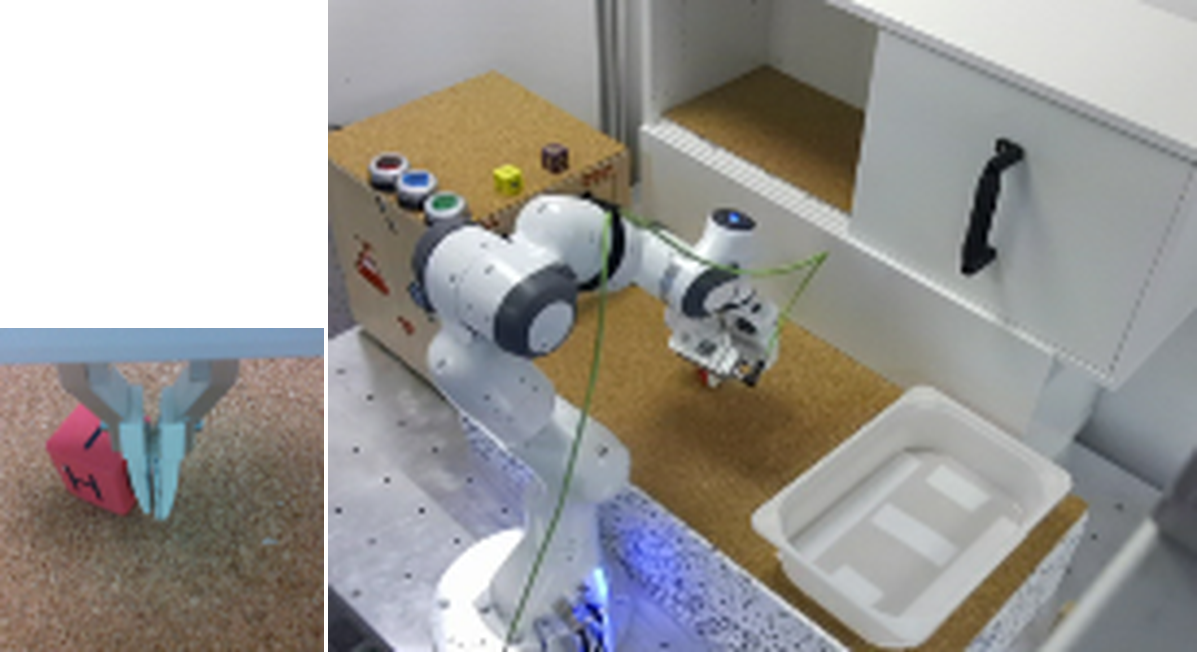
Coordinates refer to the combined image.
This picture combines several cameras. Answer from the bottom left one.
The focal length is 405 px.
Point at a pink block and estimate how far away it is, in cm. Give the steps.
Pixel: (86, 460)
Edges: (64, 421), (117, 510)
Span in pixels = √((117 − 64)² + (510 − 421)²) = 104 px
True span ≈ 4.5 cm
Distance = focal length × true span / span in pixels = 405 × 4.5 / 104 = 17.5 cm
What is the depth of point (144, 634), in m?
0.166
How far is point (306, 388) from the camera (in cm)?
23.1
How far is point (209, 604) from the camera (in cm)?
17.1
